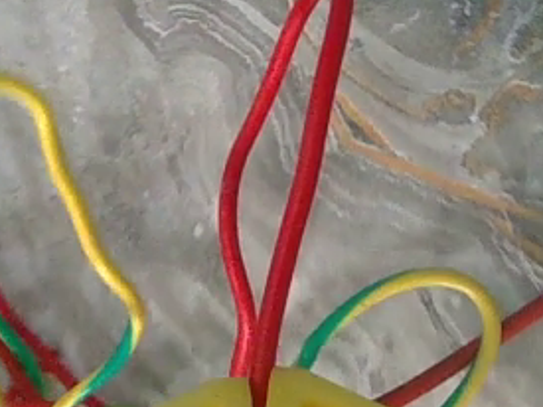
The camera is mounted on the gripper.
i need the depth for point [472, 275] about 14.2 cm
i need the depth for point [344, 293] about 15.0 cm
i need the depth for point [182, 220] about 16.3 cm
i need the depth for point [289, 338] about 15.4 cm
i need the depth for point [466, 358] about 14.2 cm
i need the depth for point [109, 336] about 16.9 cm
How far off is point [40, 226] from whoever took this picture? about 17.6 cm
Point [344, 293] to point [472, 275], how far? about 2.4 cm
